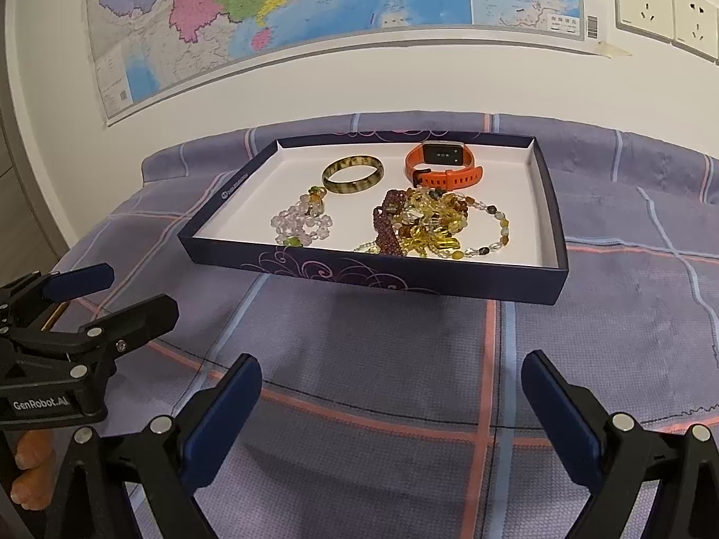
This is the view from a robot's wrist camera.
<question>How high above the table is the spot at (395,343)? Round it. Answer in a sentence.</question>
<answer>It's 0 cm up.</answer>
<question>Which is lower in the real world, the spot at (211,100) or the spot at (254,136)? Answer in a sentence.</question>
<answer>It's the spot at (254,136).</answer>
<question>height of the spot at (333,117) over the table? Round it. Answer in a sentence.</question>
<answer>Its height is 4 cm.</answer>
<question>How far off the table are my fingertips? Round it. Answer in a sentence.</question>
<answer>The tips are 4 cm up.</answer>
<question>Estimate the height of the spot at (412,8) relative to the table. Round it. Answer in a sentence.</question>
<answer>It's 17 cm up.</answer>
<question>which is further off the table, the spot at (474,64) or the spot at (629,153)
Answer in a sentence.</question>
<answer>The spot at (474,64) is higher.</answer>
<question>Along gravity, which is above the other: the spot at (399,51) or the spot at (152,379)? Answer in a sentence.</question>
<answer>The spot at (399,51) is higher.</answer>
